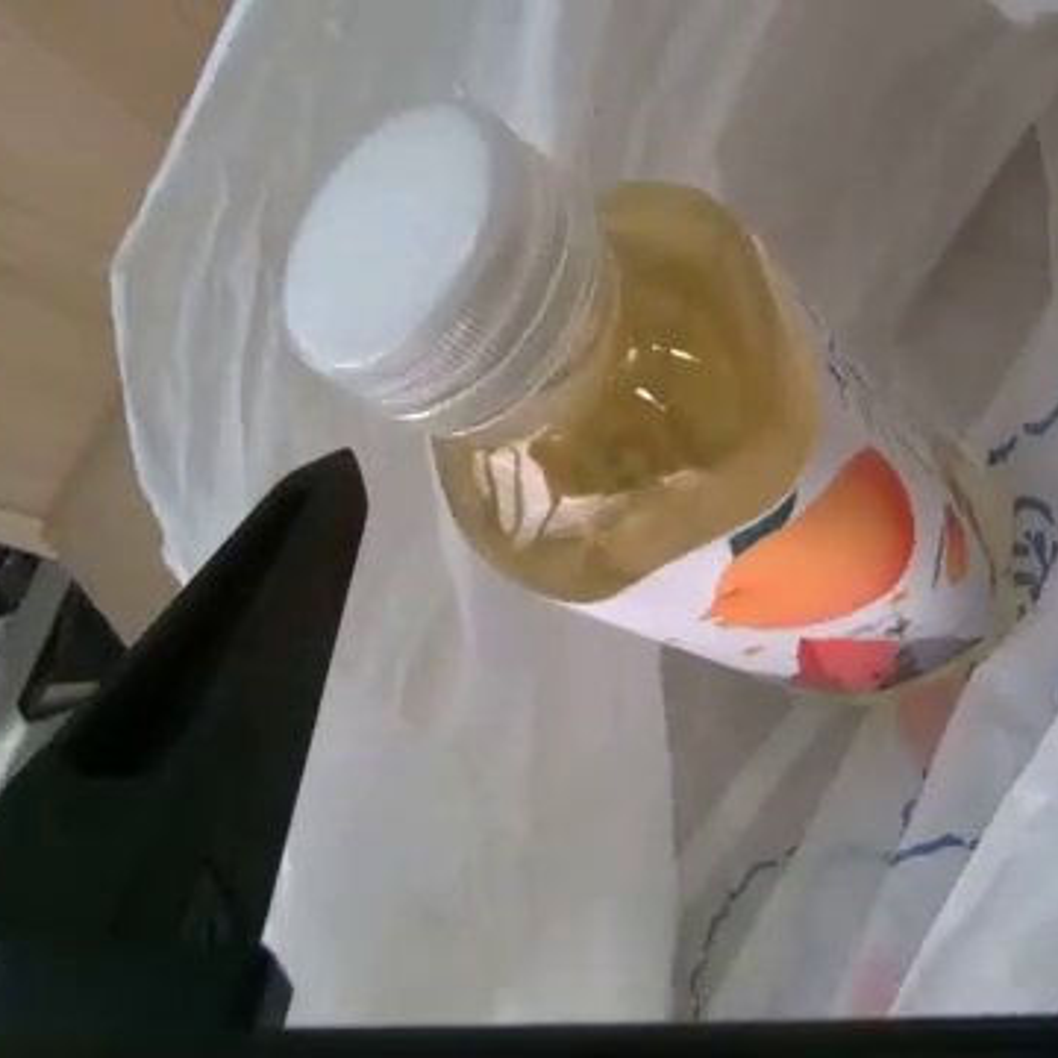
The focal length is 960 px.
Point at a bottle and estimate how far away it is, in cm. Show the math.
Position in the image: (686, 480)
Edge pixels: (495, 565), (788, 285)
Span in the image = sqrt((788 - 495)^2 + (565 - 285)^2) = 405 px
True span ≈ 6.2 cm
Distance from the camera = focal length * true span / span in the image = 960 * 6.2 / 405 = 14.7 cm
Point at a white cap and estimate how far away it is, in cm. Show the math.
Position in the image: (445, 268)
Edge pixels: (366, 397), (522, 141)
Span in the image = sqrt((522 - 366)^2 + (397 - 141)^2) = 300 px
True span ≈ 3.7 cm
Distance from the camera = focal length * true span / span in the image = 960 * 3.7 / 300 = 11.8 cm
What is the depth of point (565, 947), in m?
0.222
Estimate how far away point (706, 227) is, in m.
0.144
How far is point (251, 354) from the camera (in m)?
0.156
